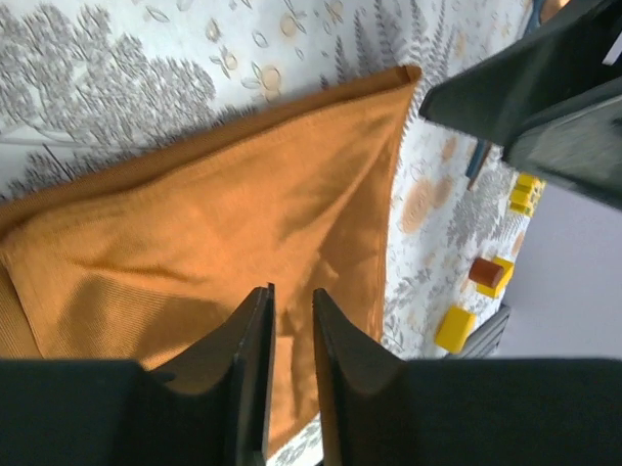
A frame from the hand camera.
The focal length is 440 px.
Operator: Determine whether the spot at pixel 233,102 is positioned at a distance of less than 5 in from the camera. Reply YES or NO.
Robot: NO
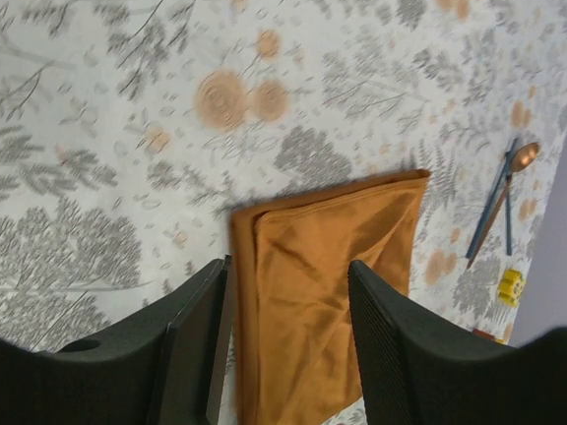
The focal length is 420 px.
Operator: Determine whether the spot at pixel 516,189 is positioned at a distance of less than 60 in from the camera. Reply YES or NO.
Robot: YES
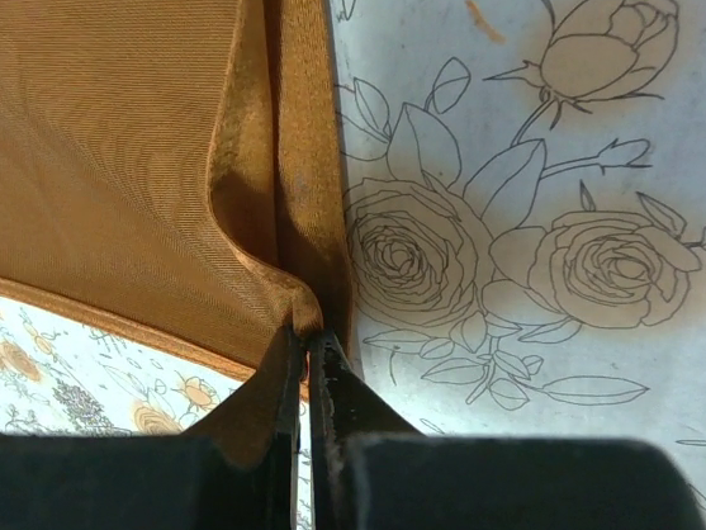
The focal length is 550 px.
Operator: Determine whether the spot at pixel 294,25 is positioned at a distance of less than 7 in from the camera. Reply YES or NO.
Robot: YES
